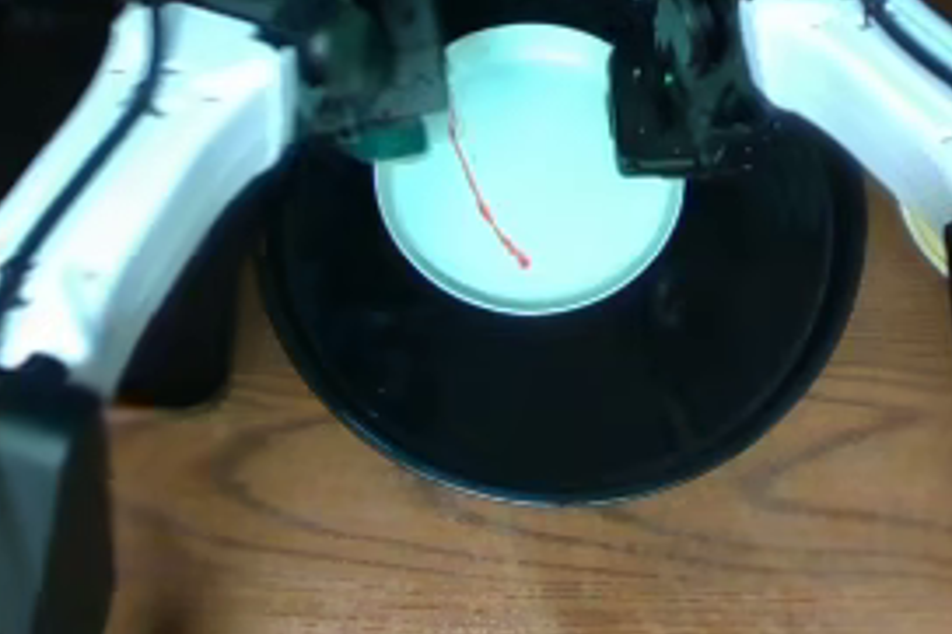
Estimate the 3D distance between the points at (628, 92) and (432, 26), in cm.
13.4
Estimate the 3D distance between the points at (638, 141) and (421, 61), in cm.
14.0
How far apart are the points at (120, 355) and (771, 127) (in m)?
0.45
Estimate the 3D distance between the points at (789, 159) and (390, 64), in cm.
22.9
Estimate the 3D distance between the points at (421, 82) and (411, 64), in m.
0.01
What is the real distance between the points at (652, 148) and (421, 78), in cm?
14.5
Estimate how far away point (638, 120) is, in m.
0.86
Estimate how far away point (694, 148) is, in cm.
85.0
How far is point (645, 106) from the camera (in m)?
0.86
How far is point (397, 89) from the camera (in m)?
0.78
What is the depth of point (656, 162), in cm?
85.4
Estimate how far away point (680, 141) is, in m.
0.85
